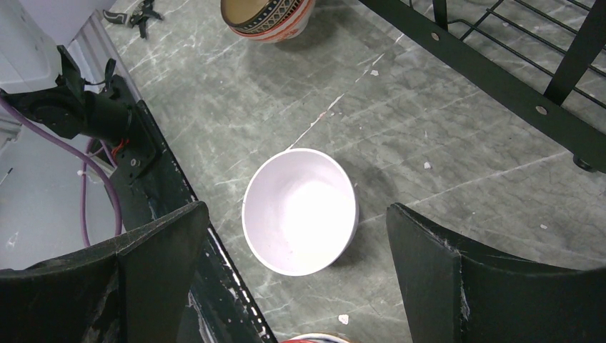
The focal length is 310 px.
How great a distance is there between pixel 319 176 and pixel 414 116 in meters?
0.107

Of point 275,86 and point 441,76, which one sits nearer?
point 441,76

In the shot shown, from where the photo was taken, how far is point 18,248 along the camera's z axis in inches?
21.71

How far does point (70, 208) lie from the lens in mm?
507

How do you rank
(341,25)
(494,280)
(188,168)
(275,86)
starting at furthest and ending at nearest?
1. (188,168)
2. (275,86)
3. (341,25)
4. (494,280)

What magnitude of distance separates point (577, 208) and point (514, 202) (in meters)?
0.039

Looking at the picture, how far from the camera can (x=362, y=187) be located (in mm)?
303

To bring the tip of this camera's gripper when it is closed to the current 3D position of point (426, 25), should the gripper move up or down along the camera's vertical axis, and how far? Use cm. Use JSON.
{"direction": "up", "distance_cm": 13.4}

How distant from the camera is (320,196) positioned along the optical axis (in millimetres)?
314

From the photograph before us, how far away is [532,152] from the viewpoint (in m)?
0.248

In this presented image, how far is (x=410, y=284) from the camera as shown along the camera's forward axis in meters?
0.114

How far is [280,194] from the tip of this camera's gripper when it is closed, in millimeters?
172

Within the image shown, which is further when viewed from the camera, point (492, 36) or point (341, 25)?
point (341, 25)

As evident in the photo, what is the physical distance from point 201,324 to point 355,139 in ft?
0.874

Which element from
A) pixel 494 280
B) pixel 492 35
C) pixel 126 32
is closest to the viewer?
pixel 494 280

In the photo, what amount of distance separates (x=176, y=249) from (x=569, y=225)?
0.883ft

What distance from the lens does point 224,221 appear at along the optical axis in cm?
36.8

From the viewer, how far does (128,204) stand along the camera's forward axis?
439 millimetres

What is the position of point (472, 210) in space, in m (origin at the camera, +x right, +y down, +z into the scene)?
(0.137, 0.034, 0.258)

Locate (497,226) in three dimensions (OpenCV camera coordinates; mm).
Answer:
(152, 46, 249)

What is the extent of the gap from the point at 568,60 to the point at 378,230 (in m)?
0.185

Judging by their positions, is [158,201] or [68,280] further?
[158,201]

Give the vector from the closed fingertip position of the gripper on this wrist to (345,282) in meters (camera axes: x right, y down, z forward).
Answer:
(0.041, 0.087, 0.142)

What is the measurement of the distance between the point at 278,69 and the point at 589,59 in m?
0.295

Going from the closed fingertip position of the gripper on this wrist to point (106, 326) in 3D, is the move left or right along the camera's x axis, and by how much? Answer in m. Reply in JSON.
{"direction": "left", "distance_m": 0.045}

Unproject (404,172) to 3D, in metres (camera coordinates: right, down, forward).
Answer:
(0.089, 0.002, 0.289)

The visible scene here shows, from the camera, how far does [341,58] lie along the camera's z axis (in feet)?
1.125
